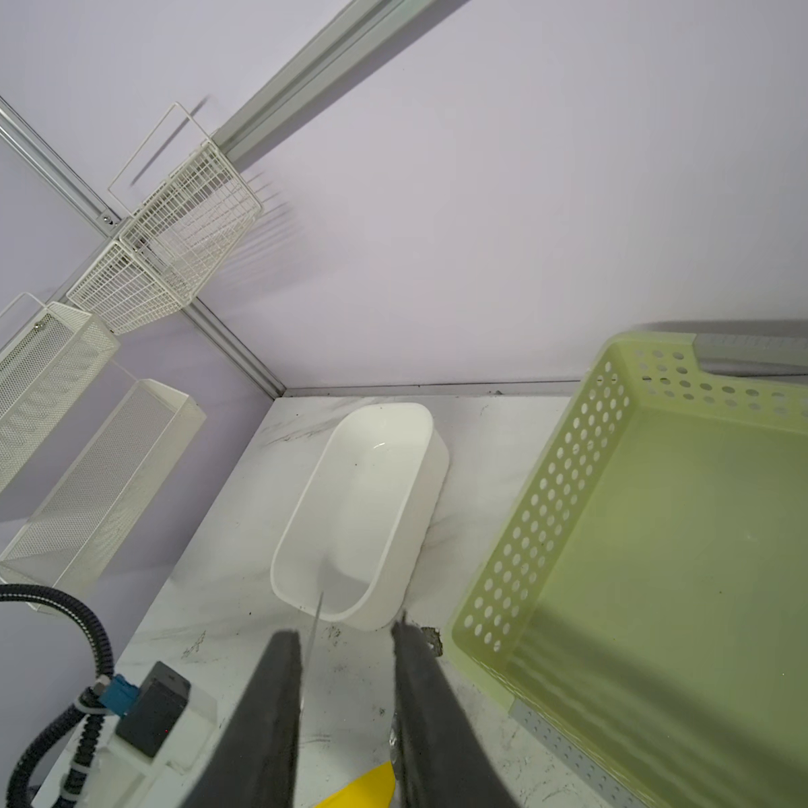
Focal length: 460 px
To be in line with the green basket at (541, 503), the fingertips should slide 16.8 cm to the right.
Along where the gripper points, the separation between its tips and the green basket at (541, 503) is 23.1 cm.
